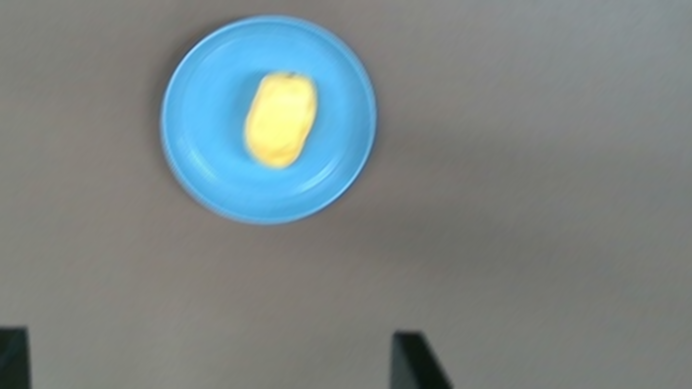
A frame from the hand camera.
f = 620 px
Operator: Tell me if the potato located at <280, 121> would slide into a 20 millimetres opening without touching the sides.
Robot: no
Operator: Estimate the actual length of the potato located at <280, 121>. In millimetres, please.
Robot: 87
